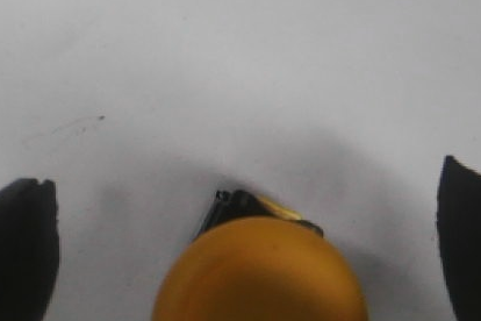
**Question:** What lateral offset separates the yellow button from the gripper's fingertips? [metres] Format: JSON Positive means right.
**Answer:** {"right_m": 0.003}

